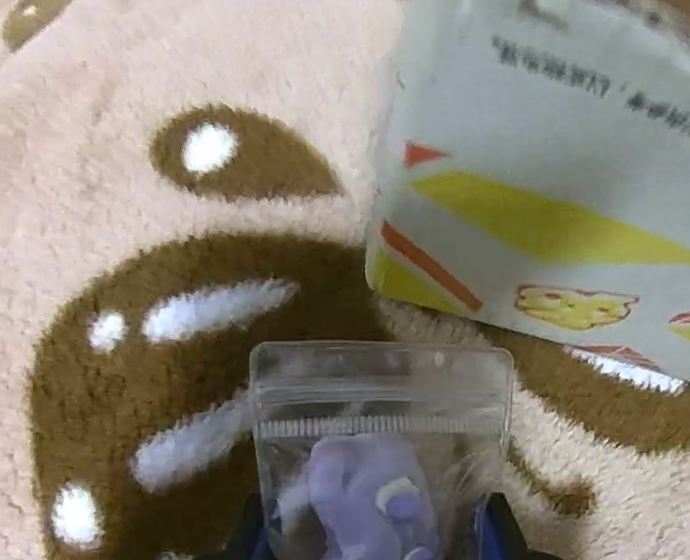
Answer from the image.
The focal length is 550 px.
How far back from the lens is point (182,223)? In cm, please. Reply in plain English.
The distance between the lens and point (182,223) is 15.2 centimeters.
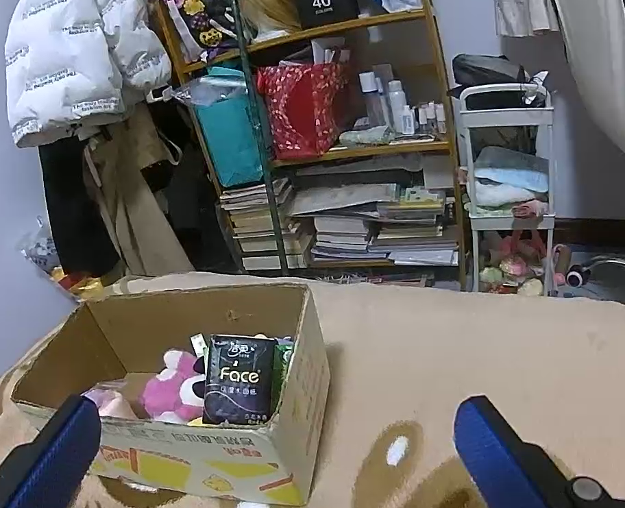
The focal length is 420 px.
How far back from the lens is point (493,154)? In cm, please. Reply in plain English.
The distance between the lens and point (493,154) is 92.9 centimeters.
